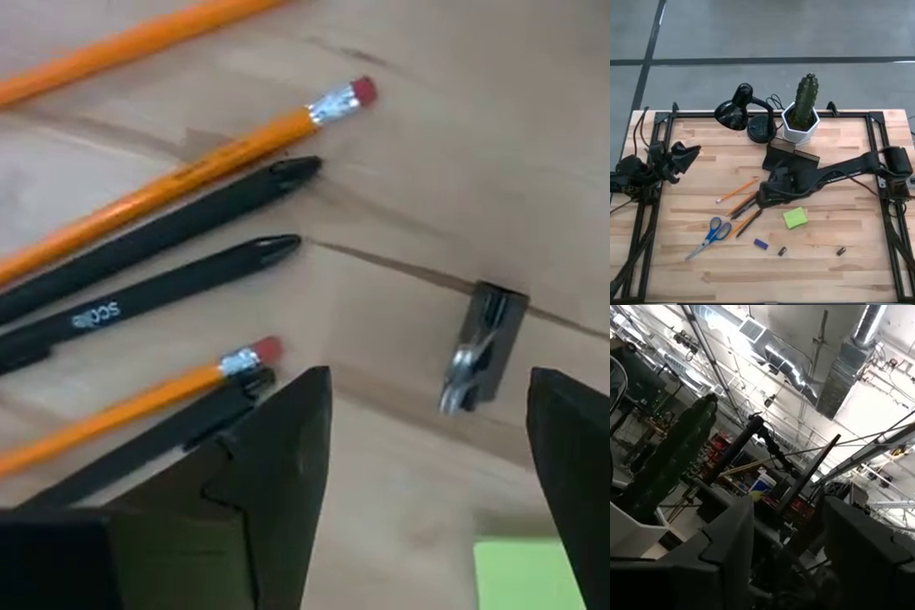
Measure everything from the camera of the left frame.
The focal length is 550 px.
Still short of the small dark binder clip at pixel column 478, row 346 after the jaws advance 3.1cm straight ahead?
yes
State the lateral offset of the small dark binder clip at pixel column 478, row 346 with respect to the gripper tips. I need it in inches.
Around 0.6in right.
